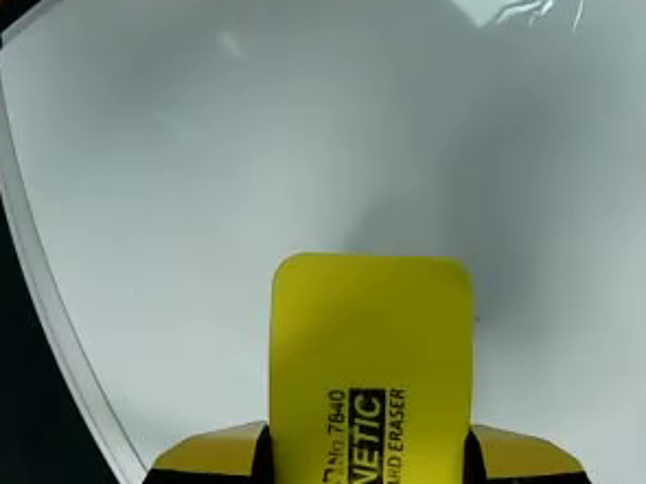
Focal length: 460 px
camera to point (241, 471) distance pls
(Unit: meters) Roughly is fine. 0.08 meters
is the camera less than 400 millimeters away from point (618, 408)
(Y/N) Y
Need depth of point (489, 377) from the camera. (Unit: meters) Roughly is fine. 0.17 meters
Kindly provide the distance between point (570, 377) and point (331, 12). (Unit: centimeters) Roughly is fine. 21 centimeters
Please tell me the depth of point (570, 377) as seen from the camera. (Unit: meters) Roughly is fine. 0.17 meters
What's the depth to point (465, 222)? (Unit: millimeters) 188 millimeters
